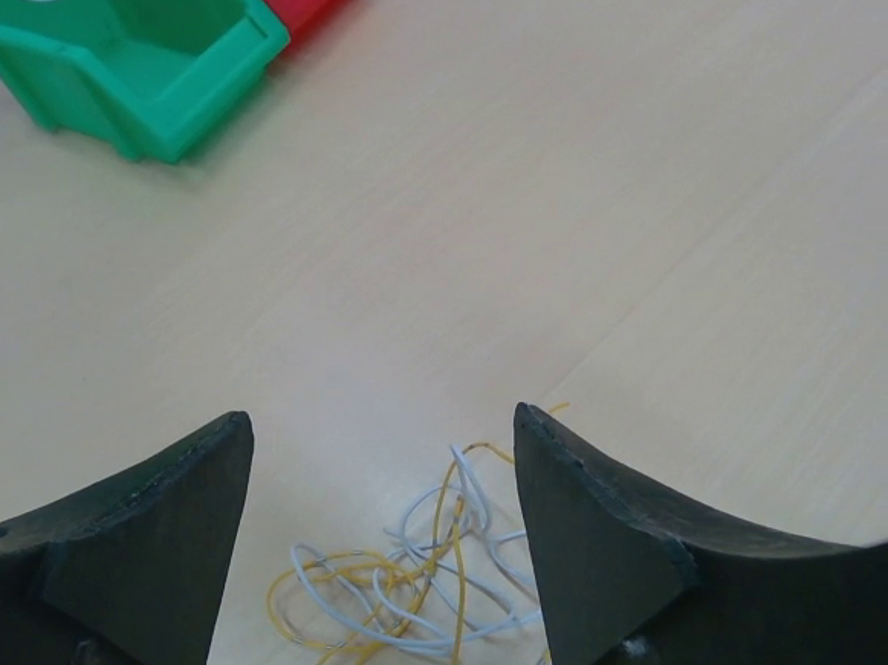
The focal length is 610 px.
> Looking at the gripper, is the small green bin located at (139, 61) off to its left or its right?
left
> how much further forward from the gripper tips to the small green bin located at (139, 61)
[centimetres]
about 37.1 cm
